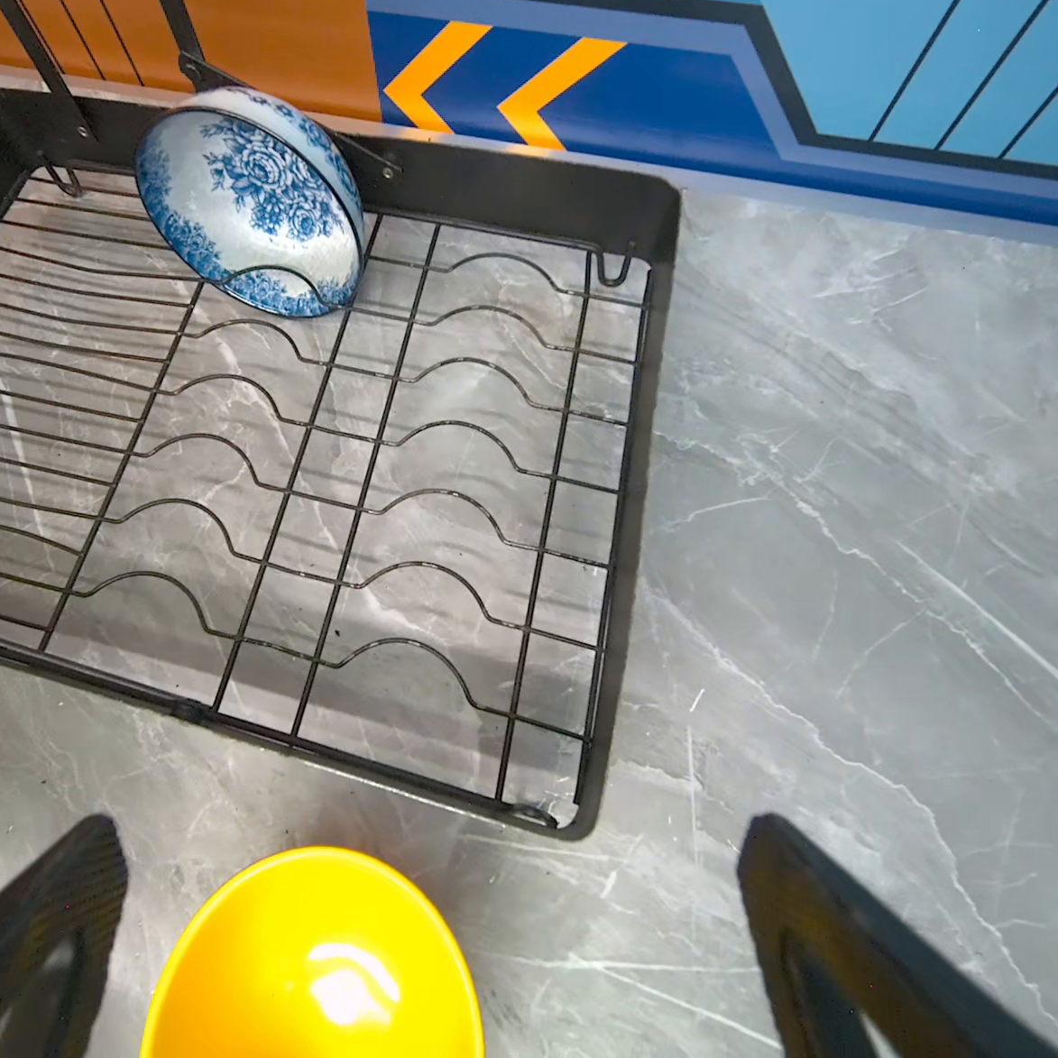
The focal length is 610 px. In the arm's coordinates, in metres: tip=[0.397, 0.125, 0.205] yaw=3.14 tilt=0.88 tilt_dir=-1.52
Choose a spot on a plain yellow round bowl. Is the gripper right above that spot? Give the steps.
Plain yellow round bowl: at (314, 961)
Going straight down, the gripper lands at: (464, 803)
Offset right in the picture ≈ -0.059 m
Offset up in the picture ≈ -0.052 m
Picture right, in the arm's axes = (cos(yaw), sin(yaw)) = (cos(3.14), sin(3.14)) = (-1.000, 0.002)
Picture up, in the arm's axes = (-sin(yaw), cos(yaw)) = (-0.002, -1.000)
Move = offset right × picture right + offset up × picture up = -0.059 × (-1.000, 0.002) + (-0.052) × (-0.002, -1.000) = (0.059, 0.052) m
Target = tip + move = (0.397, 0.125) + (0.059, 0.052) = (0.456, 0.177) m
Length of the move = √(0.059² + 0.052²) = 0.079 m
Lined up (within 0.02 m)? 0.079 ≥ 0.02, so no
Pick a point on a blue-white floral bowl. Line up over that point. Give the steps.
Blue-white floral bowl: at (254, 210)
Going straight down, the gripper lands at: (464, 803)
Offset right in the picture ≈ -0.111 m
Offset up in the picture ≈ 0.290 m
Picture right, in the arm's axes = (cos(yaw), sin(yaw)) = (cos(3.14), sin(3.14)) = (-1.000, 0.002)
Picture up, in the arm's axes = (-sin(yaw), cos(yaw)) = (-0.002, -1.000)
Move = offset right × picture right + offset up × picture up = -0.111 × (-1.000, 0.002) + 0.290 × (-0.002, -1.000) = (0.110, -0.290) m
Target = tip + move = (0.397, 0.125) + (0.110, -0.290) = (0.507, -0.165) m
Length of the move = √(0.110² + (-0.290)²) = 0.310 m
Lined up before moving (within 0.02 m)? 0.310 ≥ 0.02, so no
